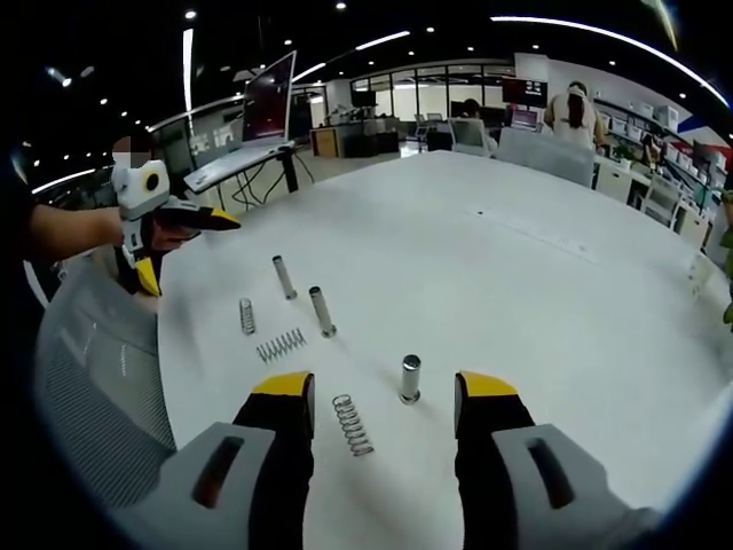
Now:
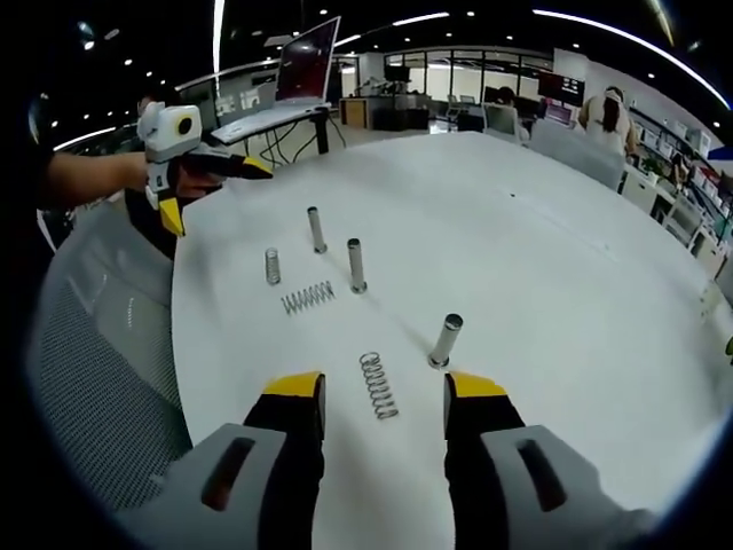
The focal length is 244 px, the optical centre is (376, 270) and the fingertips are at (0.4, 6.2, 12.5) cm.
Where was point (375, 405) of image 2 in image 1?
[350, 444]
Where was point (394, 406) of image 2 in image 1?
[369, 443]
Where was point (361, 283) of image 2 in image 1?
[330, 327]
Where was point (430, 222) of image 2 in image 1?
[396, 256]
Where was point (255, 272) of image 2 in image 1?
[232, 322]
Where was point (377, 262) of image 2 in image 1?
[344, 304]
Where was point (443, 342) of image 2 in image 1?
[407, 381]
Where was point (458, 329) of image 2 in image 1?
[417, 368]
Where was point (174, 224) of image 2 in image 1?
[151, 284]
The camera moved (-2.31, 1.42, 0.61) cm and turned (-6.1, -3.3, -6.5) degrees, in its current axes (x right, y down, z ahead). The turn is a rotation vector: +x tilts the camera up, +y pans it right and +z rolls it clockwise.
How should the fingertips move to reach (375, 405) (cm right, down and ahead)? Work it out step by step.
In image 1: (350, 444)
Lens distortion: too large to triangulate
Depth ≈ 15.6 cm
Right of the camera ≈ -0.1 cm
Down from the camera ≈ 9.8 cm
Offset = (right, down, depth) − fingertips = (-0.1, 9.8, 15.6) − (0.4, 6.2, 12.5) = (-0.5, 3.6, 3.1) cm
Is that point where the fingertips would close? no
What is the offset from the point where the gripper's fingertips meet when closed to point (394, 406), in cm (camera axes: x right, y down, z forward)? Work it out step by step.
In image 1: (369, 443)
Lens distortion: too large to triangulate
Depth ≈ 15.5 cm
Right of the camera ≈ 1.3 cm
Down from the camera ≈ 9.8 cm
Offset = (right, down, depth) − fingertips = (1.3, 9.8, 15.5) − (0.4, 6.2, 12.5) = (0.9, 3.6, 3.0) cm
Is that point where the fingertips would close? no
